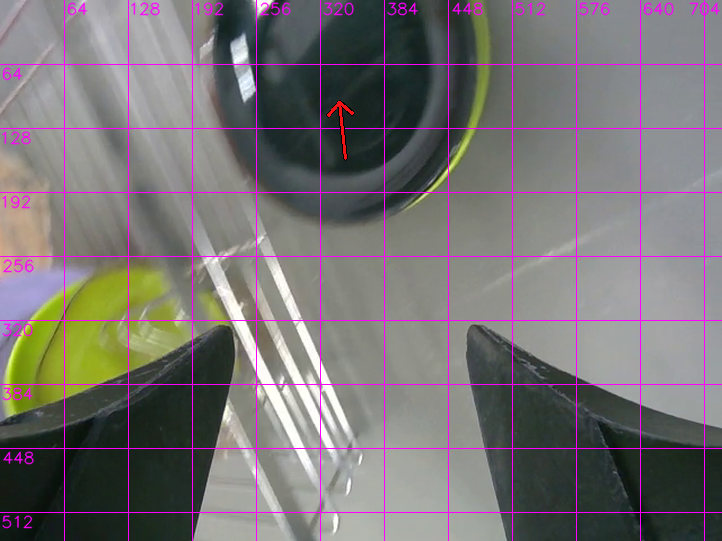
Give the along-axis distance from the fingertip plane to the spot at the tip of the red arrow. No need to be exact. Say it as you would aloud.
fourteen centimetres
